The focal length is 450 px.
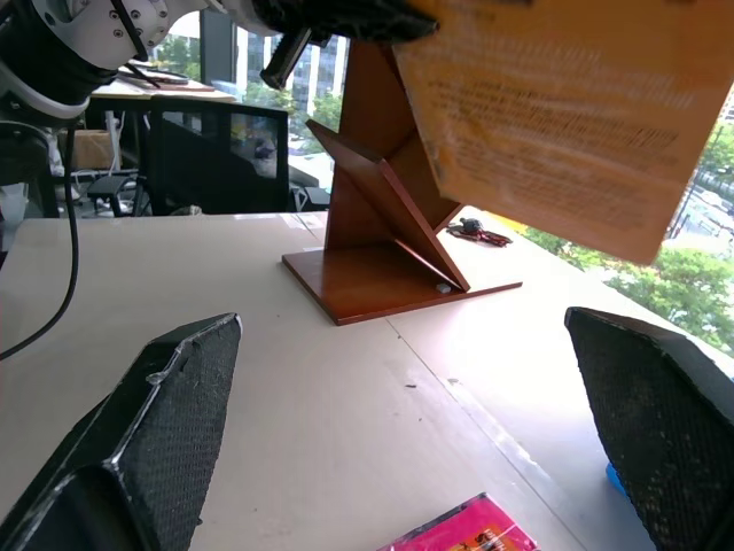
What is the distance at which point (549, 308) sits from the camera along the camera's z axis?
0.63 m

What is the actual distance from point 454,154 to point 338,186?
29.6 cm

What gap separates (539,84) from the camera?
0.746 ft

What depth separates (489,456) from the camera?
0.36 meters

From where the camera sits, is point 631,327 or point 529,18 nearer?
point 631,327

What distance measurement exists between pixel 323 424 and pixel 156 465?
321 millimetres

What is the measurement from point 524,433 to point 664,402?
14.17 inches

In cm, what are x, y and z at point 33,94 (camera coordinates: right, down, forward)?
(-19.6, -10.8, 26.8)

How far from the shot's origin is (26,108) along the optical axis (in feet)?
0.90

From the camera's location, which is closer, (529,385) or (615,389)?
(615,389)

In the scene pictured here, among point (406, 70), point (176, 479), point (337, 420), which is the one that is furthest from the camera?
point (337, 420)

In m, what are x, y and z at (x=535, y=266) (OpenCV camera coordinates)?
(0.292, -0.014, 0.759)

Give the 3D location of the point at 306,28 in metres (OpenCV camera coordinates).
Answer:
(-0.032, -0.144, 0.261)

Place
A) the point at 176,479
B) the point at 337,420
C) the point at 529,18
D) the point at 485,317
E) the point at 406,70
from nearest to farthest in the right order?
1. the point at 176,479
2. the point at 529,18
3. the point at 406,70
4. the point at 337,420
5. the point at 485,317

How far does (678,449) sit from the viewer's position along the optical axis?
0.07 m

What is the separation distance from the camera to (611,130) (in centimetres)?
22.0

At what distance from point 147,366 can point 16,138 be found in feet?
0.95

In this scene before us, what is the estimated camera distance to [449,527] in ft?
0.89

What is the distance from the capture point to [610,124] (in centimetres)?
21.8

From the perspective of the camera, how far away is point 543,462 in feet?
1.21

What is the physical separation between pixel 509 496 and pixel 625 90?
0.28 metres

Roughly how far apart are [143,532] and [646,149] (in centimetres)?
24.7

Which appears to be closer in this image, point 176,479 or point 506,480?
point 176,479
